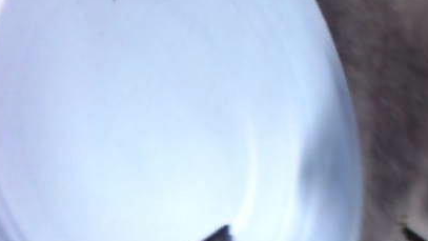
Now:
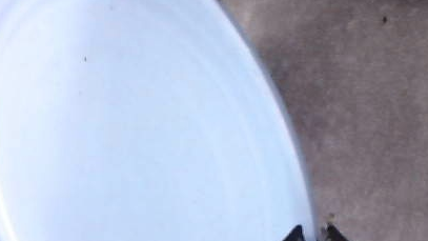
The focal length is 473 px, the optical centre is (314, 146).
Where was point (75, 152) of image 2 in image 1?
out of view
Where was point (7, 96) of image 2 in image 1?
out of view
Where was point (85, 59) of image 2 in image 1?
out of view
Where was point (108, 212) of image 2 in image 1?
out of view
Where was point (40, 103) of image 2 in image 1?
out of view
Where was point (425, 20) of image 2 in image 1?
out of view
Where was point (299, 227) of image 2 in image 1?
on the gripper
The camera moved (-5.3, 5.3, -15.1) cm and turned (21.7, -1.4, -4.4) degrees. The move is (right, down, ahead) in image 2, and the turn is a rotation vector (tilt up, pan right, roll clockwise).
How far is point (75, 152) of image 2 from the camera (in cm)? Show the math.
Same point in image 1: out of view, so can't triangulate
Estimated depth: about 19.1 cm
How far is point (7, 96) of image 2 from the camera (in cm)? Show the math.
Same point in image 1: out of view, so can't triangulate
Estimated depth: about 19.4 cm
